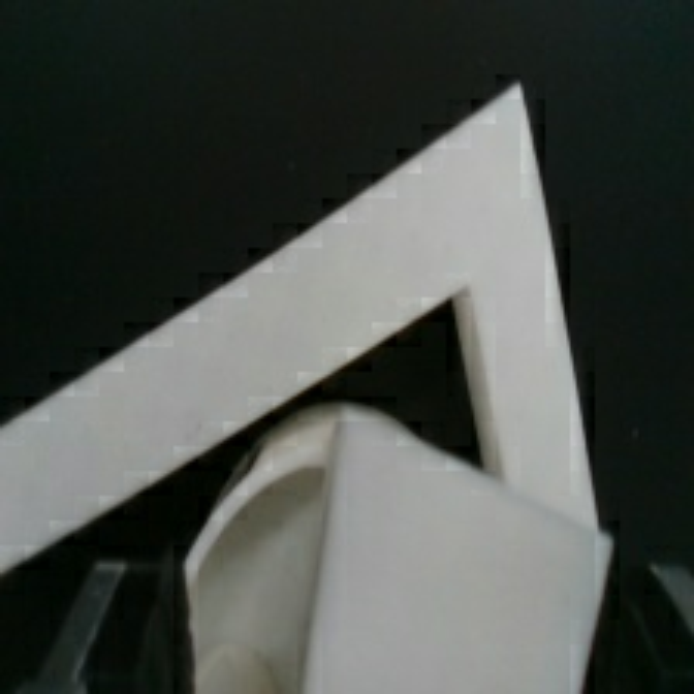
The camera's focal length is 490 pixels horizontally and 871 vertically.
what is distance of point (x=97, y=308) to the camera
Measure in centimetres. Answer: About 14.8cm.
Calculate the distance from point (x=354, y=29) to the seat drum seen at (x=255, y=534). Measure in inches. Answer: About 3.4in.
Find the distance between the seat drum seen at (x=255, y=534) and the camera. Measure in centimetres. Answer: About 14.1cm.
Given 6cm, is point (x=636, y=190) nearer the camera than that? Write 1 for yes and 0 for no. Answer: 0
